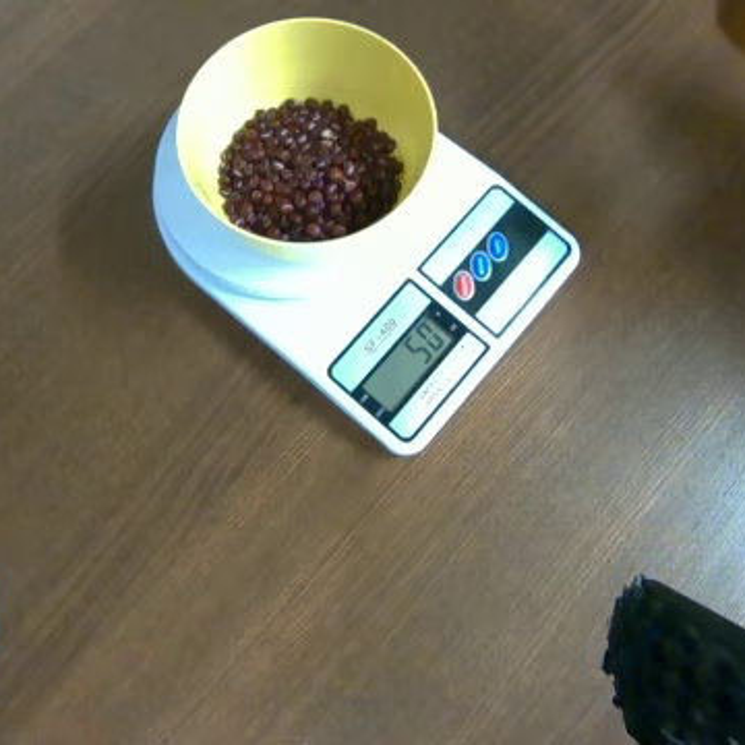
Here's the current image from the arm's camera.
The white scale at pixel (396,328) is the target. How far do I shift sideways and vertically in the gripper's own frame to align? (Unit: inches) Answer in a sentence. To line the gripper up with the white scale at pixel (396,328) in its own frame, it should move 1.7 inches to the right and 2.3 inches down.
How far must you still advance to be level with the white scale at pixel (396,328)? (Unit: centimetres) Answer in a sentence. In the pointing direction, the distance still to close between the jaws and the white scale at pixel (396,328) is 25.1 centimetres.
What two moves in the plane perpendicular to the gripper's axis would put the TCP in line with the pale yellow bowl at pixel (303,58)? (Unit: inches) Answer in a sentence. The sideways and vertical offset from the gripper's axis to the pale yellow bowl at pixel (303,58) is 0.2 inches to the left and 2.6 inches up.
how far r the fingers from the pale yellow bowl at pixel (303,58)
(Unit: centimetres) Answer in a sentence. Measured at the fingertips, my distance to the pale yellow bowl at pixel (303,58) is 31.0 centimetres.
